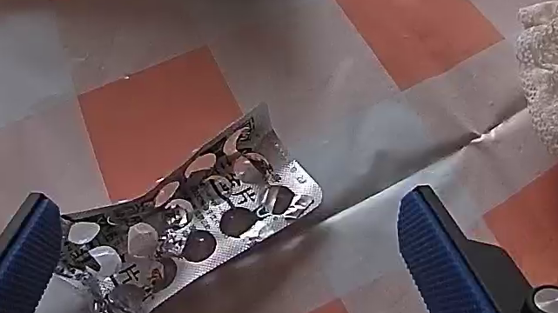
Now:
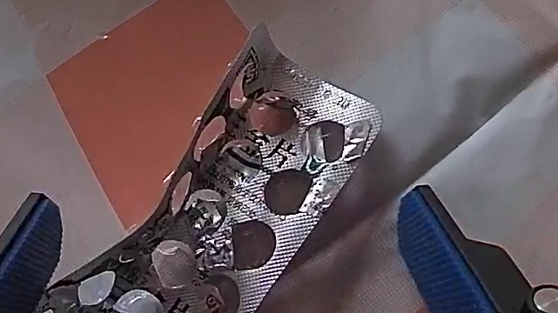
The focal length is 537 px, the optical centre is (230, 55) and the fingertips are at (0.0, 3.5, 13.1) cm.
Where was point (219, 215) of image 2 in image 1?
[186, 220]
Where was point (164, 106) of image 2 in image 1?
[162, 133]
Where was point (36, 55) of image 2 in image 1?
[72, 79]
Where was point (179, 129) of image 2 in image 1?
[170, 151]
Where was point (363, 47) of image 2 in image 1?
[310, 120]
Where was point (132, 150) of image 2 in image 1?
[132, 159]
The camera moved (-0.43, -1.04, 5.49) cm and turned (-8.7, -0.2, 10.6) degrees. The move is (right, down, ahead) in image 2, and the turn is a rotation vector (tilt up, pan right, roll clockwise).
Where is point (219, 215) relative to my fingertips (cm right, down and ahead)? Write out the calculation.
Match in image 1: (186, 220)
Lens distortion: small
With the camera's turn undone = (186, 220) rotated by (8.7, 0.2, -10.6) degrees = (212, 139)
Shift in y = 139 − 215 = -76 px
Pixels from centre = 139 − 55 = 84 px
Depth = (focal length × move down − pixels from centre × move ahead) / shift = (537 × (-1.04) − 84 × 5.49) / (-76) = (-558.48 − 461.16) / (-76) = -1019.64 / (-76) = 13.4 cm
Right of the camera = (x − centre x) × depth / focal length = (219 − 230) × 13.4 / 537 = -0.3 cm
Down from the camera = (y − centre y) × depth / focal length = (215 − 55) × 13.4 / 537 = 4.0 cm
Offset = (right, down, depth) − fingertips = (-0.3, 4.0, 13.4) − (0.0, 3.5, 13.1) = (-0.3, 0.5, 0.3) cm
Between the fingers? yes
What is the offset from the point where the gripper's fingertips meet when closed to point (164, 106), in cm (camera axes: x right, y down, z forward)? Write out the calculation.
Match in image 1: (162, 133)
Lens distortion: small
With the camera's turn undone = (162, 133) rotated by (8.7, 0.2, -10.6) degrees = (173, 62)
Shift in y = 62 − 106 = -44 px
Pixels from centre = 62 − 55 = 7 px
Depth = (focal length × move down − pixels from centre × move ahead) / shift = (537 × (-1.04) − 7 × 5.49) / (-44) = (-558.48 − 38.43) / (-44) = -596.91 / (-44) = 13.6 cm
Right of the camera = (x − centre x) × depth / focal length = (164 − 230) × 13.6 / 537 = -1.7 cm
Down from the camera = (y − centre y) × depth / focal length = (106 − 55) × 13.6 / 537 = 1.3 cm
Offset = (right, down, depth) − fingertips = (-1.7, 1.3, 13.6) − (0.0, 3.5, 13.1) = (-1.7, -2.2, 0.5) cm
Between the fingers? no
